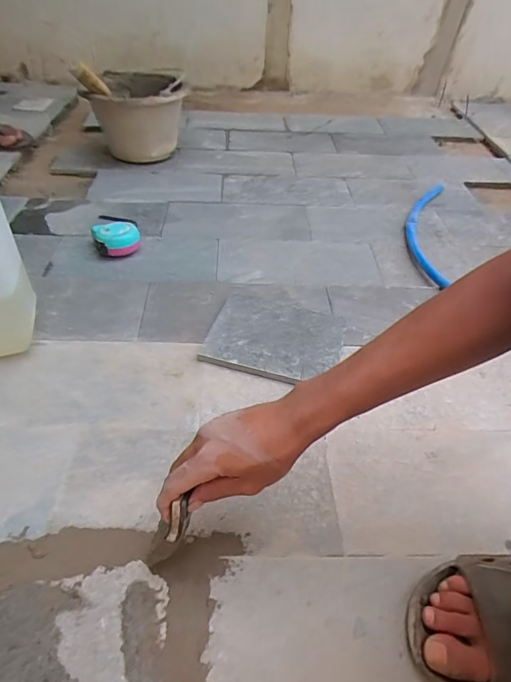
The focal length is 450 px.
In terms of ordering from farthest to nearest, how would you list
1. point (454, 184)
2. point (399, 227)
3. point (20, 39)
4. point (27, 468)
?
point (20, 39)
point (454, 184)
point (399, 227)
point (27, 468)

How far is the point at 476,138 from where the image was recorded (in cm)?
134.3

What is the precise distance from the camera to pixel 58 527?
462 mm

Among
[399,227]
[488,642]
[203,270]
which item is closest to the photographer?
[488,642]

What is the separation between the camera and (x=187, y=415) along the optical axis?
0.571 metres

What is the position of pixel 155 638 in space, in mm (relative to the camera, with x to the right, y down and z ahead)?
(-88, 263, 398)

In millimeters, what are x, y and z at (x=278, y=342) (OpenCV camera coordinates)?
(34, 3, 656)

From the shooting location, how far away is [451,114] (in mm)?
1466

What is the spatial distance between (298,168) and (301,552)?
3.051 feet

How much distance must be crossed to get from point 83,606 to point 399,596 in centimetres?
29.8

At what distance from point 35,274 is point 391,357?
63.6 cm

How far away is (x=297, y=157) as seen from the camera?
1.160m

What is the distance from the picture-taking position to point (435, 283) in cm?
79.3

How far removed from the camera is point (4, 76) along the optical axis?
1586mm

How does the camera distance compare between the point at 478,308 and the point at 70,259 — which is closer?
the point at 478,308

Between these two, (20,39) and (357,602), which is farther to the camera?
(20,39)

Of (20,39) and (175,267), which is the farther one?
(20,39)

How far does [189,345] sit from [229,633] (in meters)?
0.368

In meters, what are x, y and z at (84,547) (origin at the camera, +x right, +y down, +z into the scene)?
(-0.171, 0.206, 0.450)

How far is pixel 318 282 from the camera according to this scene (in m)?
0.783

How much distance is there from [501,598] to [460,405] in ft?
0.824

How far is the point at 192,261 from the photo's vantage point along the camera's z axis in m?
0.826

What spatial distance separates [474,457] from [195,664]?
0.380 meters
